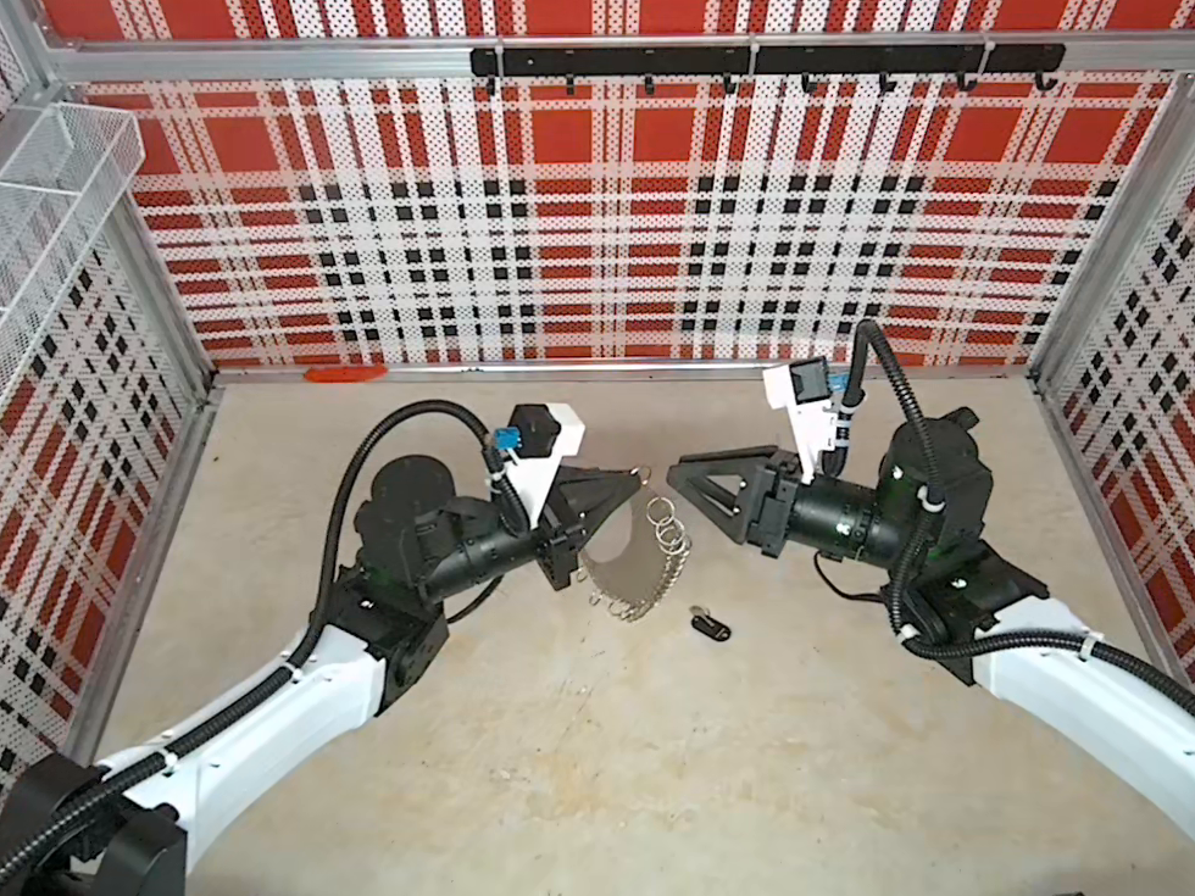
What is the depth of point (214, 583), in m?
1.058
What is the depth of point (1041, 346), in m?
1.248
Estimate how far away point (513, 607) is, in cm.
101.2
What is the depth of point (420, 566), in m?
0.624
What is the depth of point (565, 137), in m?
1.022
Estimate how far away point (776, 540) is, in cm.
65.9
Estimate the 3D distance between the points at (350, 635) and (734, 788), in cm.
45.7
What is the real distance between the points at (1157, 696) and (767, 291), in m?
0.808
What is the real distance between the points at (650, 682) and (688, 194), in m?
0.582
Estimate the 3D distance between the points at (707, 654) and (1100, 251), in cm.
70.3
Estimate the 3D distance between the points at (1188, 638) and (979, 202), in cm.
55.7
